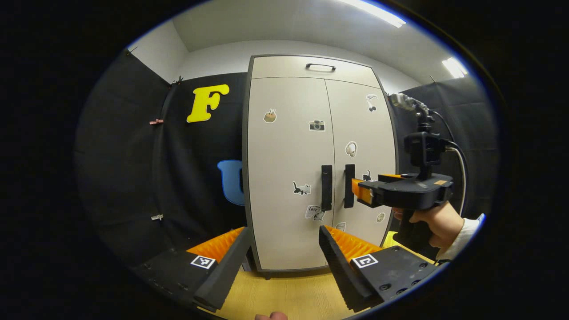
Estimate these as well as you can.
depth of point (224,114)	80.2 centimetres.
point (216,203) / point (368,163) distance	85.0 centimetres.
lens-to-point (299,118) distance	41.1 centimetres.
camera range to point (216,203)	79.2 centimetres.
